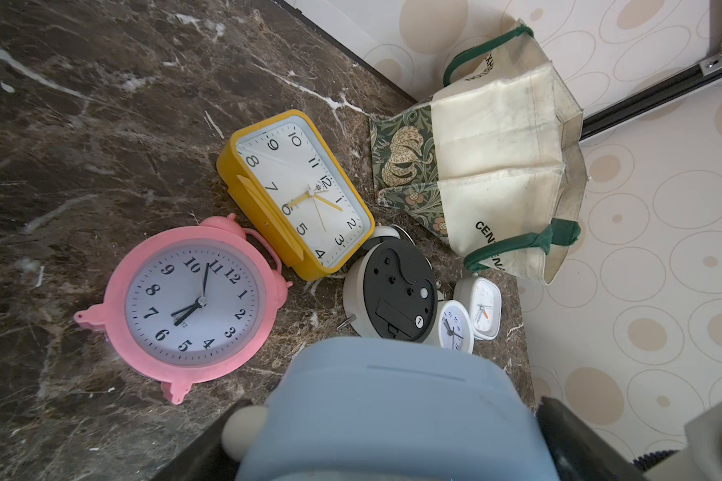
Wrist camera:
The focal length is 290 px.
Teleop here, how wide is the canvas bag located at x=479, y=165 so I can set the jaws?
29.1 centimeters
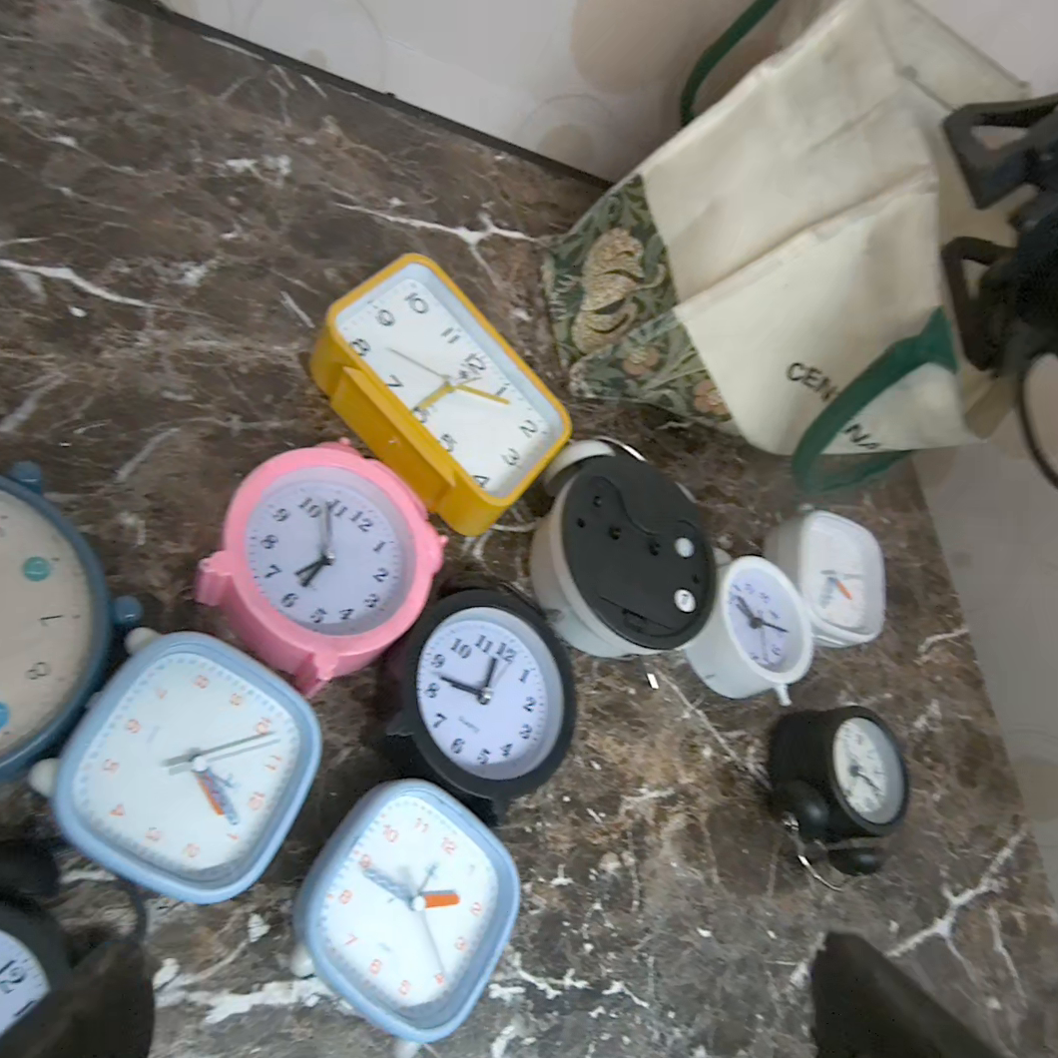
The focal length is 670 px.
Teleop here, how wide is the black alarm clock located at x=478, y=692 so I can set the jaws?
10.4 centimeters
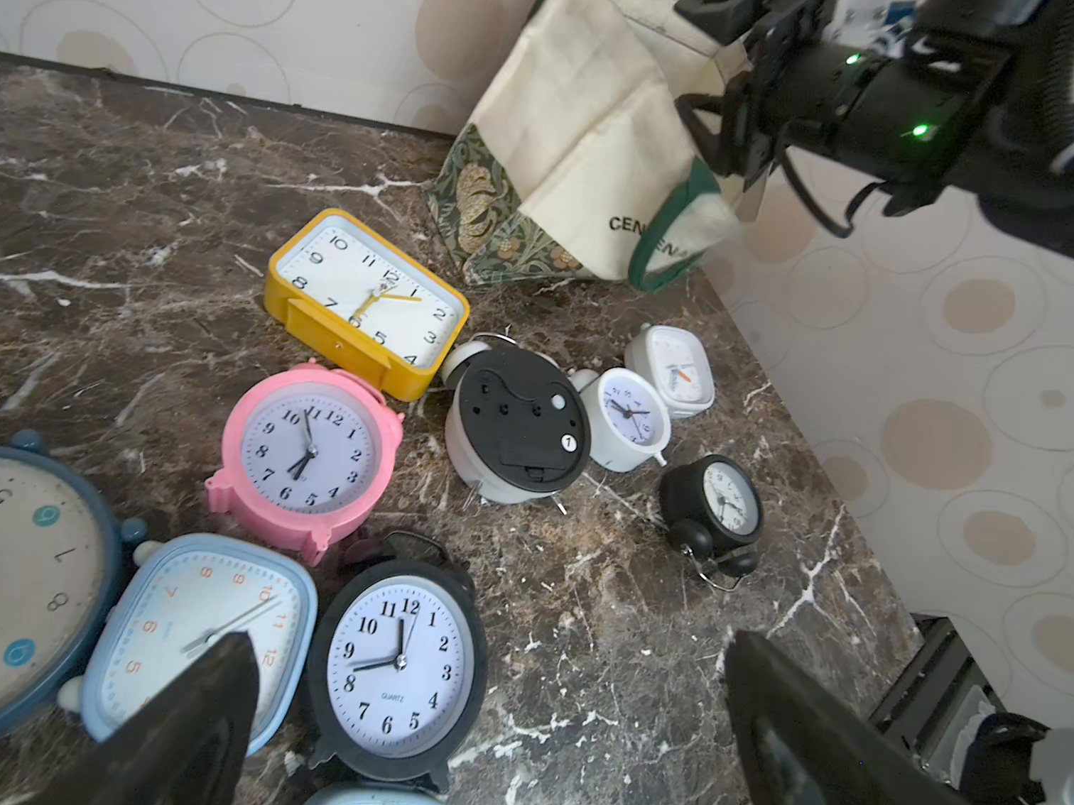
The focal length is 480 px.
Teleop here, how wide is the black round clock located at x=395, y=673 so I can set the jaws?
10.5 centimeters
